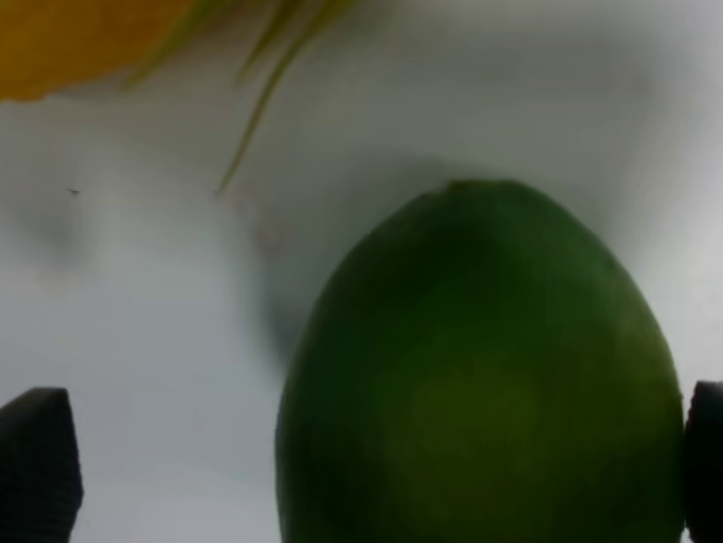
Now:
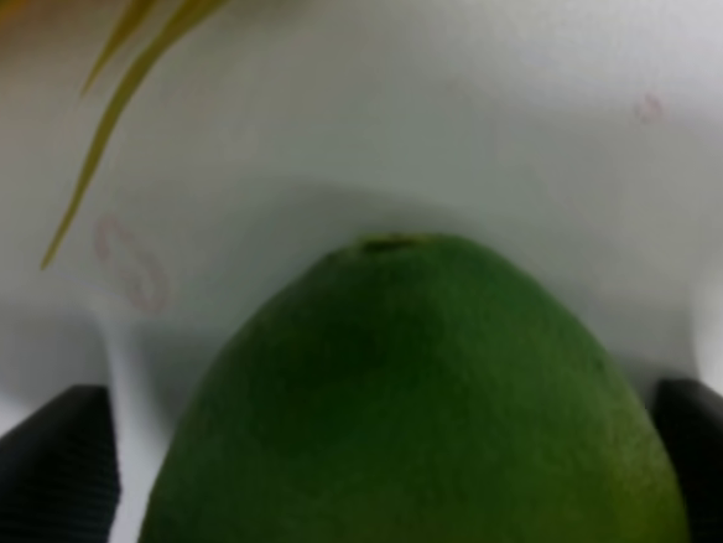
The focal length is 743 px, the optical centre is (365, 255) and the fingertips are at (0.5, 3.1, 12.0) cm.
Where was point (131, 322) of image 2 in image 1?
[255, 265]
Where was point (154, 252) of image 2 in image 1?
[276, 207]
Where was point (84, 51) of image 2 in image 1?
[236, 55]
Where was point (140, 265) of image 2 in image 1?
[264, 218]
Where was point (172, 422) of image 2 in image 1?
[288, 353]
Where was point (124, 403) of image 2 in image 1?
[249, 337]
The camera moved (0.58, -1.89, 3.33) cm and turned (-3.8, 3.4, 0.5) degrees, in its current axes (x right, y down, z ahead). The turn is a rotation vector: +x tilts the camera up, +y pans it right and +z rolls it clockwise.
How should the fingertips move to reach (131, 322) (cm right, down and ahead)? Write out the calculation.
Same point in image 1: (255, 265)
Lens distortion: small
Without the rotation = (255, 265) rotated by (3.8, -3.4, -0.5) degrees = (209, 217)
Shift in y = 217 - 322 = -105 px
Pixels from centre = 217 - 255 = -38 px
Depth = (focal length * move down - pixels from centre * move ahead) / shift = (743 * (-1.89) - (-38) * 3.33) / (-105) = (-1404.27 - (-126.54)) / (-105) = -1277.73 / (-105) = 12.2 cm
Right of the camera = (x - centre x) * depth / focal length = (131 - 365) * 12.2 / 743 = -3.8 cm
Down from the camera = (y - centre y) * depth / focal length = (322 - 255) * 12.2 / 743 = 1.1 cm
From the fingertips = (right, down, depth) - fingertips = (-3.8, 1.1, 12.2) - (0.5, 3.1, 12.0) = (-4.3, -2.0, 0.2) cm
Would the fingertips close on that exact spot? maybe
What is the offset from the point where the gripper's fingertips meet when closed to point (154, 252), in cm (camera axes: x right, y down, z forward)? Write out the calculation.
Same point in image 1: (276, 207)
Lens distortion: small
Without the rotation = (276, 207) rotated by (3.8, -3.4, -0.5) degrees = (230, 158)
Shift in y = 158 - 252 = -94 px
Pixels from centre = 158 - 255 = -97 px
Depth = (focal length * move down - pixels from centre * move ahead) / shift = (743 * (-1.89) - (-97) * 3.33) / (-94) = (-1404.27 - (-323.01)) / (-94) = -1081.26 / (-94) = 11.5 cm
Right of the camera = (x - centre x) * depth / focal length = (154 - 365) * 11.5 / 743 = -3.3 cm
Down from the camera = (y - centre y) * depth / focal length = (252 - 255) * 11.5 / 743 = 0.0 cm
From the fingertips = (right, down, depth) - fingertips = (-3.3, 0.0, 11.5) - (0.5, 3.1, 12.0) = (-3.8, -3.1, -0.5) cm
Would the fingertips close on that exact spot? no
